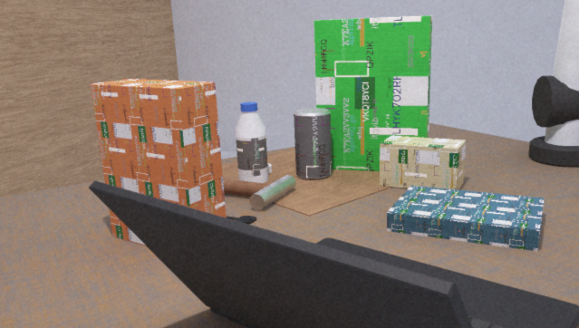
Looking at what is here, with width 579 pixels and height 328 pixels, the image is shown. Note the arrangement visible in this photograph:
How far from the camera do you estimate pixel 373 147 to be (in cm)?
100.7

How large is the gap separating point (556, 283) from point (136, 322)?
0.44 m

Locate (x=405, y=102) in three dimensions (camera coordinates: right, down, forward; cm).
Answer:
(20.7, -10.9, 96.8)

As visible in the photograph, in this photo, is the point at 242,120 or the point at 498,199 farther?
the point at 242,120

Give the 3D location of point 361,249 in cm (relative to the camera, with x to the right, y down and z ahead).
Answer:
(8.7, 10.4, 65.1)

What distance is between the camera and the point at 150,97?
0.65m

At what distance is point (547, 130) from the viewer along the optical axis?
1037 mm

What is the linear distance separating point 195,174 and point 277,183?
0.24 metres

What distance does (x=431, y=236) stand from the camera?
0.71m

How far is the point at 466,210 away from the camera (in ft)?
2.36

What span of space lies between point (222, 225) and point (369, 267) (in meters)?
0.11

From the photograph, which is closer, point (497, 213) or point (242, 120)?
point (497, 213)

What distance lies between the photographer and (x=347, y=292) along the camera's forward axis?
301mm

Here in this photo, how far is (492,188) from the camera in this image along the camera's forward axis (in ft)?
2.94

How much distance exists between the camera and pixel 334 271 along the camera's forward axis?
287 mm

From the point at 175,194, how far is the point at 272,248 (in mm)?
374
